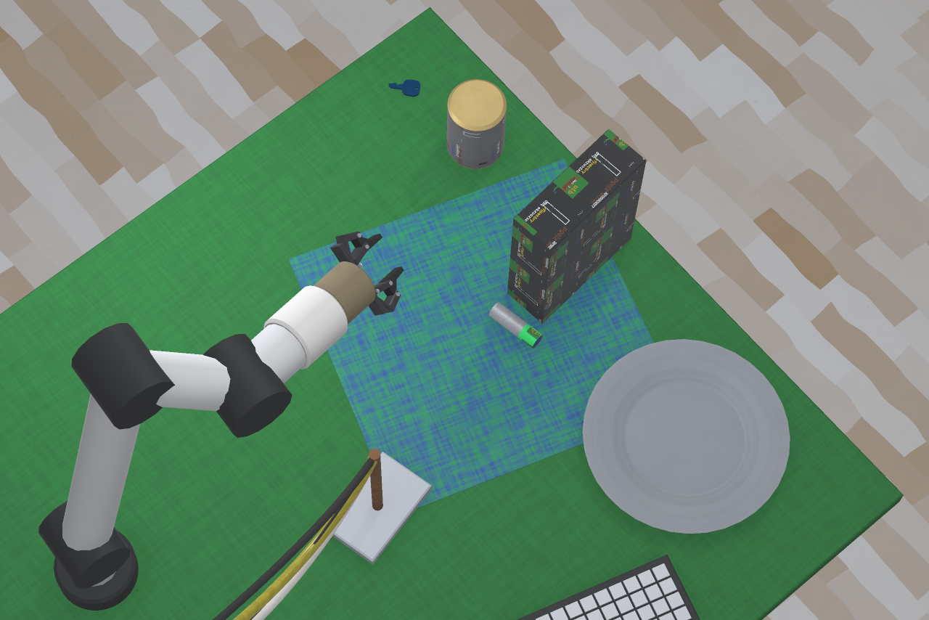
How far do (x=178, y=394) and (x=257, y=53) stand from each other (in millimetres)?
1741

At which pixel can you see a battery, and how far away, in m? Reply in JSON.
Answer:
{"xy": [515, 324], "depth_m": 2.735}

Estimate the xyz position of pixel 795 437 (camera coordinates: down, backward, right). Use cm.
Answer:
(15.6, -270.4, 40.5)

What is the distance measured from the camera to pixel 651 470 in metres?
2.678

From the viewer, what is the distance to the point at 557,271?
264.6 centimetres

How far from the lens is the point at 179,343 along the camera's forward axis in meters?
2.741

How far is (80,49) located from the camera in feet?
12.713

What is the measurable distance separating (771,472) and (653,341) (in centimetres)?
22.3

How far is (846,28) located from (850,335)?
1.945 ft

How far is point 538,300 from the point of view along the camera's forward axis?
2.712 m

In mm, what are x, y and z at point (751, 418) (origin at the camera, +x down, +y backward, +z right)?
(133, -2703, 351)

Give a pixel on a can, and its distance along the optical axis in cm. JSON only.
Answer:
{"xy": [476, 123], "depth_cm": 274.9}

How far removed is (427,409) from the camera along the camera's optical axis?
8.891 feet

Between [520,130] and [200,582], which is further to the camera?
[520,130]

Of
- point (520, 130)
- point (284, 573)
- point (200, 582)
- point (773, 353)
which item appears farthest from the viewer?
point (773, 353)

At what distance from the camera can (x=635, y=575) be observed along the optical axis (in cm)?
261.5

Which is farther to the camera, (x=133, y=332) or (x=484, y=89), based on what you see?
(x=484, y=89)

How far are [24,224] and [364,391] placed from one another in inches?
47.88

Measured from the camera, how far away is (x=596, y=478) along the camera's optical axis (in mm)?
2661
